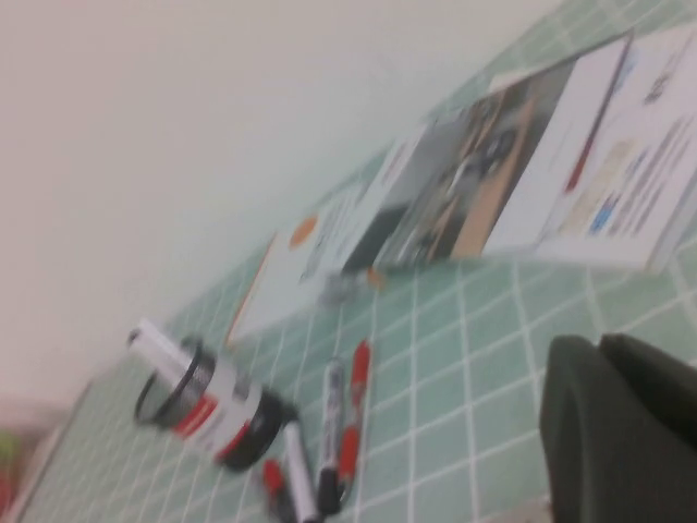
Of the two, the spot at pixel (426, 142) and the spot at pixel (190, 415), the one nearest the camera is the spot at pixel (190, 415).
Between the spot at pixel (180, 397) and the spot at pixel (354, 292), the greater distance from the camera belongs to the spot at pixel (354, 292).
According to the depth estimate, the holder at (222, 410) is 0.56 m from the camera.
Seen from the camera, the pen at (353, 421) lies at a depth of 0.50 m.
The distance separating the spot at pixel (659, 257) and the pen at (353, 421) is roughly 0.24 m.
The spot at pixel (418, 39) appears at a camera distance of 0.75 m.
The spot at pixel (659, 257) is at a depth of 0.36 m.
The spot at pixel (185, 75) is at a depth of 0.82 m.
